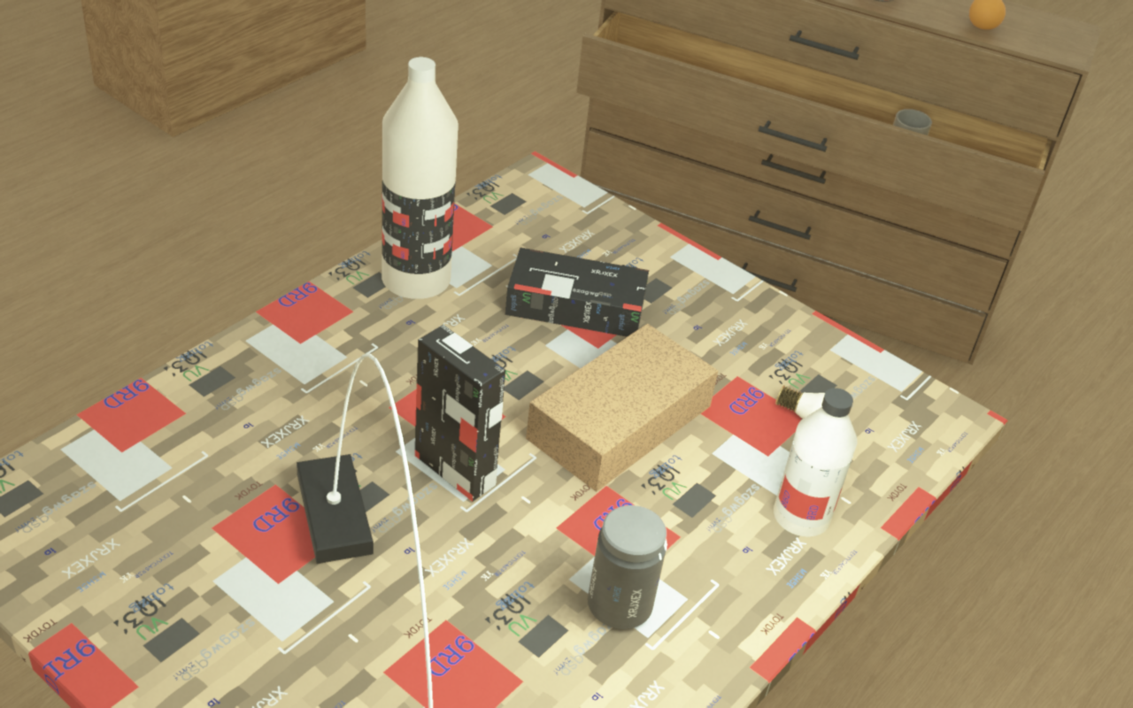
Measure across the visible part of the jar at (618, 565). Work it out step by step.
Physical span ≈ 6.5 cm
Endpoints: (594, 561), (660, 572)
Apparent span = √((660 − 594)² + (572 − 561)²) = 67 px
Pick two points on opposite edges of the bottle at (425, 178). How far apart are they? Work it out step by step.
Physical span ≈ 8.6 cm
Endpoints: (383, 178), (455, 178)
Apparent span = 455 − 383 = 72 px
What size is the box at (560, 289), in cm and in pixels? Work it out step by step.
Physical span ≈ 16.6 cm
Endpoints: (510, 280), (642, 304)
Apparent span = √((642 − 510)² + (304 − 280)²) = 134 px
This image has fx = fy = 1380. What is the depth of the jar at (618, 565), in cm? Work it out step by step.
Depth = focal length × physical span / apparent span = 1380 × 6.5 / 67 = 133.9 cm
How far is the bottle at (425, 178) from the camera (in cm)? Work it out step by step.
Depth = focal length × physical span / apparent span = 1380 × 8.6 / 72 = 164.8 cm
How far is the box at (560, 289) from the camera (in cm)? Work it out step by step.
Depth = focal length × physical span / apparent span = 1380 × 16.6 / 134 = 171.0 cm
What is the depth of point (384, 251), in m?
1.716
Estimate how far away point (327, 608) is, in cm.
137.5
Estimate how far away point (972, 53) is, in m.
2.423
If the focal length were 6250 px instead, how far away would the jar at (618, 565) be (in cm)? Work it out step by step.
Depth = focal length × physical span / apparent span = 6250 × 6.5 / 67 = 606.3 cm
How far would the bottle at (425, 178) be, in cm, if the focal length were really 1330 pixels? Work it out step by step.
Depth = focal length × physical span / apparent span = 1330 × 8.6 / 72 = 158.9 cm
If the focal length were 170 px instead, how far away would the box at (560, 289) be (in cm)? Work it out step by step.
Depth = focal length × physical span / apparent span = 170 × 16.6 / 134 = 21.1 cm
